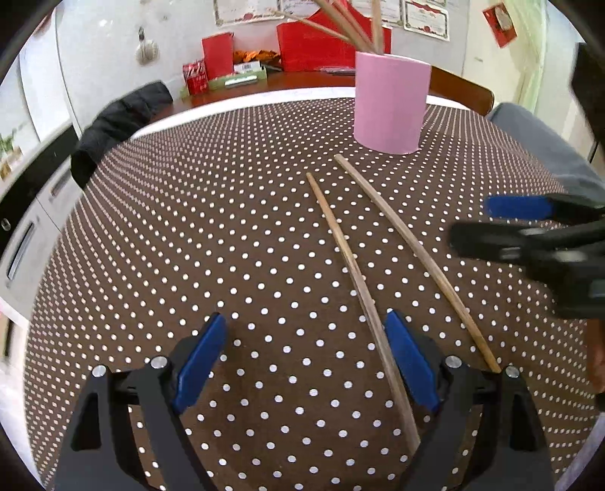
Input: Give me the depth of the spot at pixel <162, 231>. Report lengths in centimeters. Roughly is fine. Tell me briefly.
Output: Close to 17 cm.
Input: Give me the depth of the spot at pixel <196, 240>. Report lengths in centimeters. Roughly is fine. Tell me briefly.
Output: Close to 16 cm.
Input: Give me the depth of the spot at pixel <377, 417>. Report lengths in centimeters. Roughly is fine. Tell me briefly.
Output: Close to 9 cm.
Input: Give me the depth of the dotted brown tablecloth @ <188, 233>. Report lengths in centimeters. Roughly is fine. Tell me briefly.
Output: Close to 17 cm.
Input: Give me the depth of the pink cup @ <392, 102>. Report lengths in centimeters. Roughly is fine. Tell me briefly.
Output: Close to 18 cm.
Input: Give me the depth of the spot at pixel <258, 353>. Report lengths in centimeters. Roughly is fine. Tell me briefly.
Output: Close to 11 cm.
Input: Could you work out the distance between the spot at pixel <496, 339> and the pink cup @ <392, 102> (centimeters)? Roughly is fine. Tell me briefly.
Output: Estimated: 22 cm.
Input: What's the as-the-crow-flies distance from the dotted brown tablecloth @ <188, 233> to the spot at pixel <162, 231> (centimeters)? Roughly is fine. Tell me briefly.
Output: That's roughly 3 cm.
